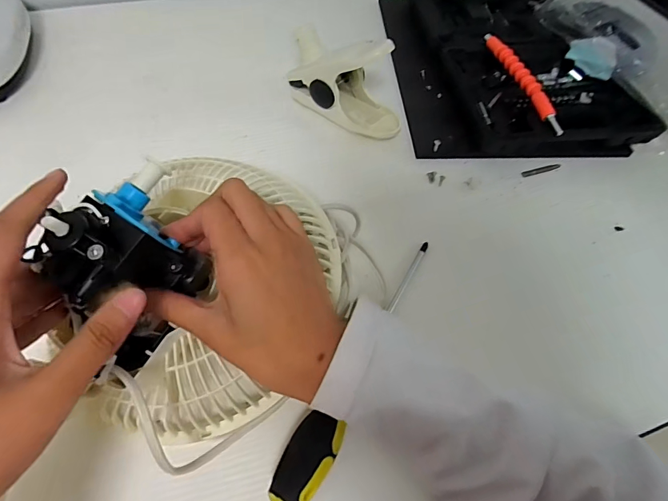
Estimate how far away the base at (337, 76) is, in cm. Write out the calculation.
Edges: (369, 40), (369, 138)
Real span ≈ 10.5 cm
Span in the image = 138 - 40 = 98 px
Focal length ≈ 400 px
Distance from the camera = focal length · real span / span in the image = 400 · 10.5 / 98 = 42.9 cm
